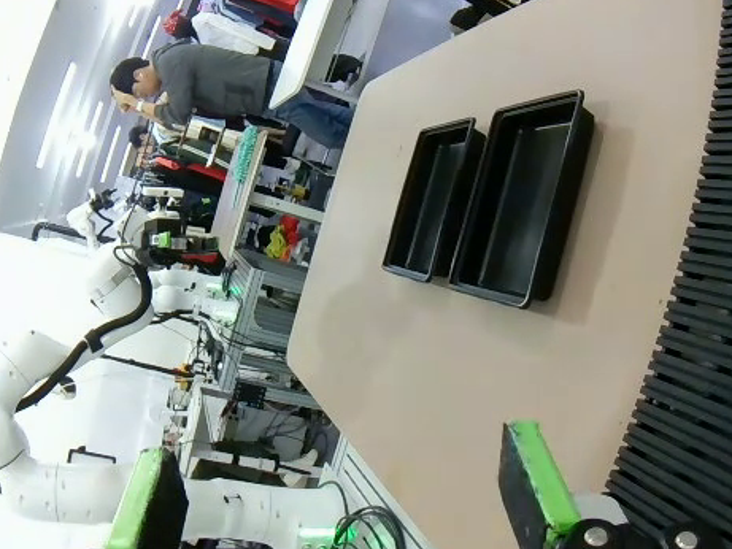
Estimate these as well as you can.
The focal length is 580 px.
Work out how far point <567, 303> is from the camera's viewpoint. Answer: 17.3 inches
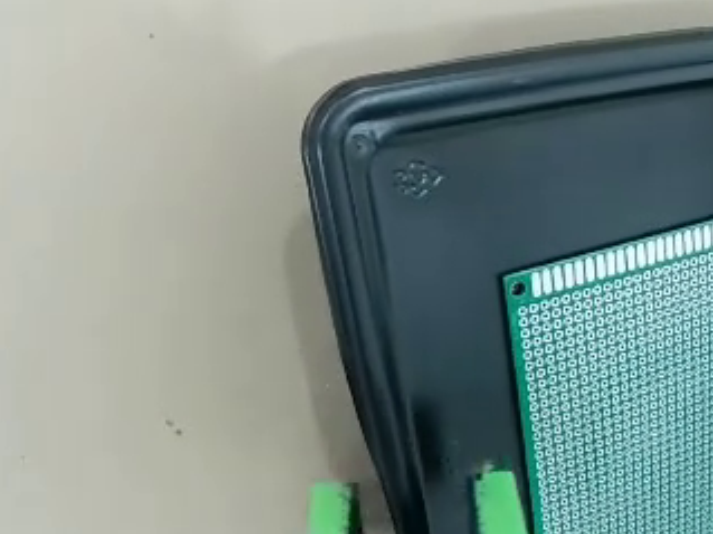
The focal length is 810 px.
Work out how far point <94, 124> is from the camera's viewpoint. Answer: 5.0 inches
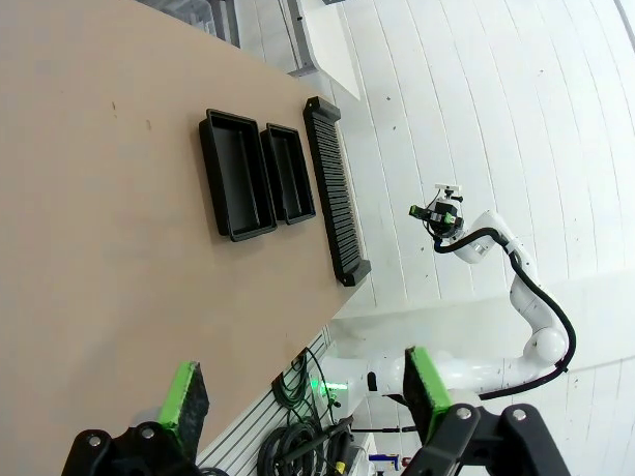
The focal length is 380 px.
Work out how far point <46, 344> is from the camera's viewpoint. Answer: 9.8 inches
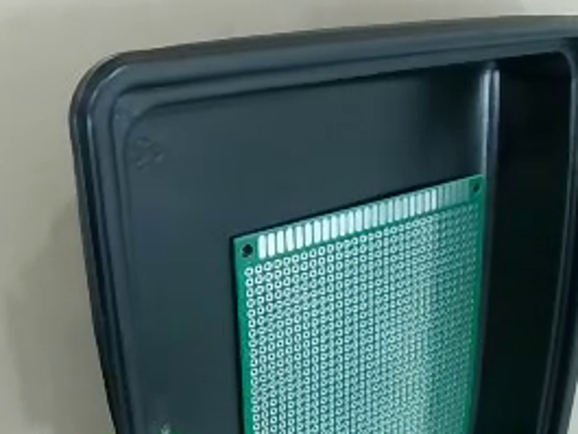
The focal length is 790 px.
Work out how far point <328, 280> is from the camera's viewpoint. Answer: 6.9 inches
